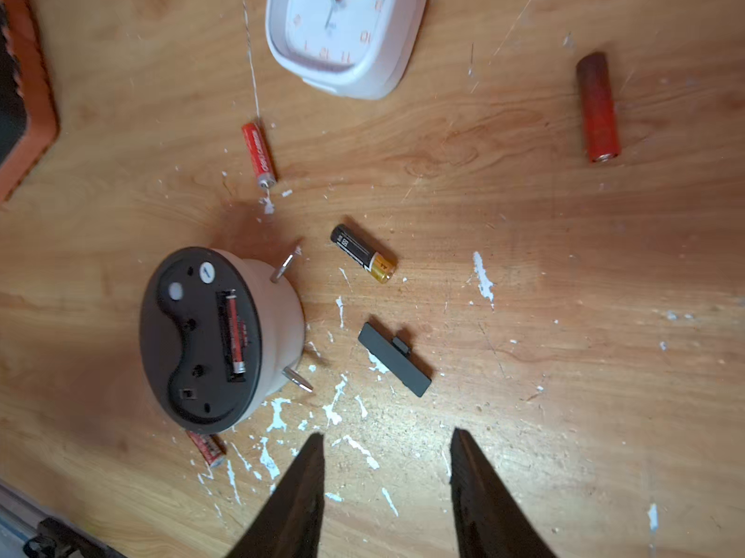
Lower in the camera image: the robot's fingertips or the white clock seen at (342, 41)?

In the camera image, the robot's fingertips appear lower than the white clock seen at (342, 41).

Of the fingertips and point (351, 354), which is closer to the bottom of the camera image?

The fingertips are nearer the bottom of the camera image than point (351, 354).

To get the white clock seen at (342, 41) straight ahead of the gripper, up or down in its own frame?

In the gripper frame, pointing straight at the white clock seen at (342, 41) requires the gripper to move up.

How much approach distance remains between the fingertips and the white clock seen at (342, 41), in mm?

That'd be 167 millimeters.

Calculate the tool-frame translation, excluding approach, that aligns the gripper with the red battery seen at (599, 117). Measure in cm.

The alignment correction needed for the red battery seen at (599, 117) in the tool frame is 10.2 centimeters to the right and 8.1 centimeters up.

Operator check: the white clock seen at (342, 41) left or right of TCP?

From what I can see, left.

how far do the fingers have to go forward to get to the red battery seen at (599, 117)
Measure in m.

Approx. 0.109 meters.

